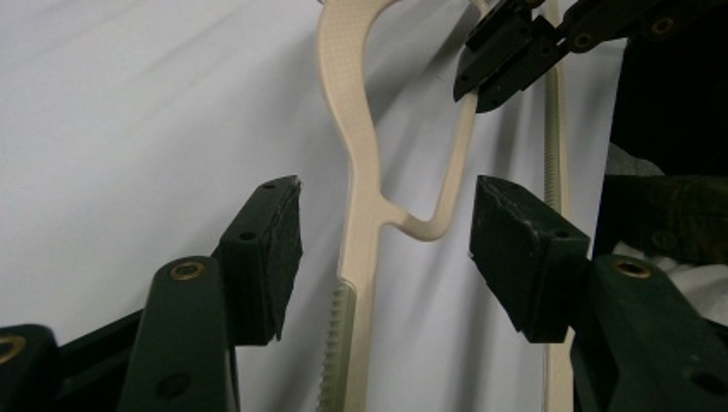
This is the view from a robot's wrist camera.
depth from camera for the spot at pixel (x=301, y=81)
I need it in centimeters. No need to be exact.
19cm
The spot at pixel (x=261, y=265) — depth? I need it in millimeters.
75mm
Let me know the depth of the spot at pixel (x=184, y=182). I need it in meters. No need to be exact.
0.14m
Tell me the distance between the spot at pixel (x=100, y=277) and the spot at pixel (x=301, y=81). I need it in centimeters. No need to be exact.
12cm
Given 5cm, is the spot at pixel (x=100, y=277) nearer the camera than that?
no
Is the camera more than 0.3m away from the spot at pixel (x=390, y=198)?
no
